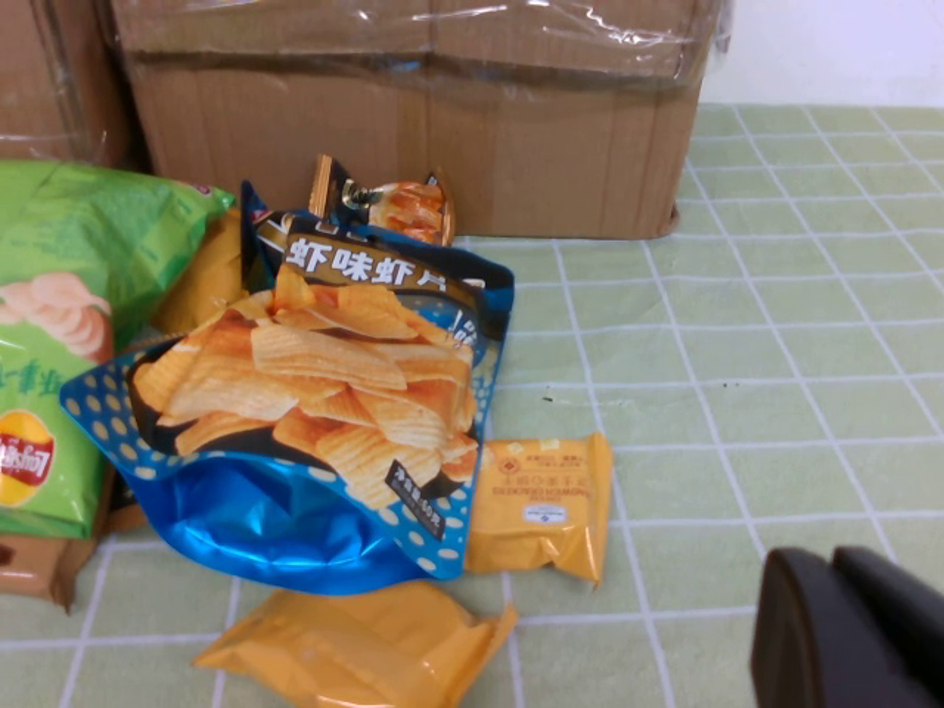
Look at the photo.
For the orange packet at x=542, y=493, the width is 5.1 centimeters.
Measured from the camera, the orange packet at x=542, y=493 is 32.4 centimeters away.
